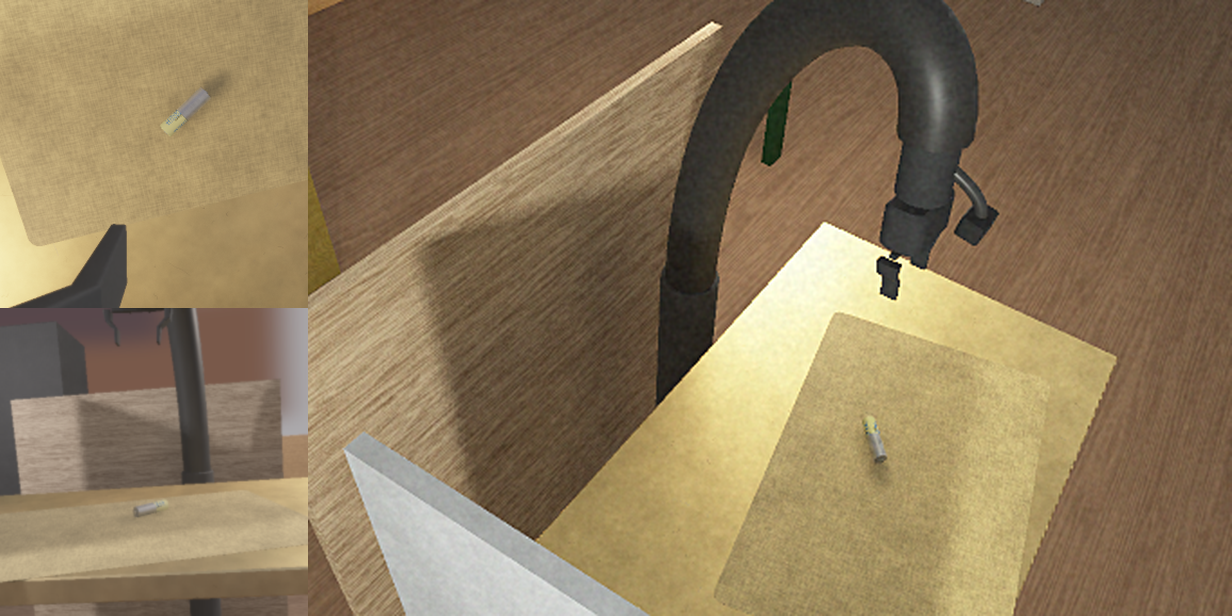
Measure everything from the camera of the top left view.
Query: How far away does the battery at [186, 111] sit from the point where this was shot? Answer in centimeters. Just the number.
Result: 35.8
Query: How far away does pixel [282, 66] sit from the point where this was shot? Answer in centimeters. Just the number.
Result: 35.9
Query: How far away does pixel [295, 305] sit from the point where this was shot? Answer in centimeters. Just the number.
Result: 41.9
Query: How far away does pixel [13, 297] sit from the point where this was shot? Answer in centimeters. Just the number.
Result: 43.5
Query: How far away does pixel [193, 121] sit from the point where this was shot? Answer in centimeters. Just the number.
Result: 37.8
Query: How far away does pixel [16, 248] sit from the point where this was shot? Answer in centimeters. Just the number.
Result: 42.2
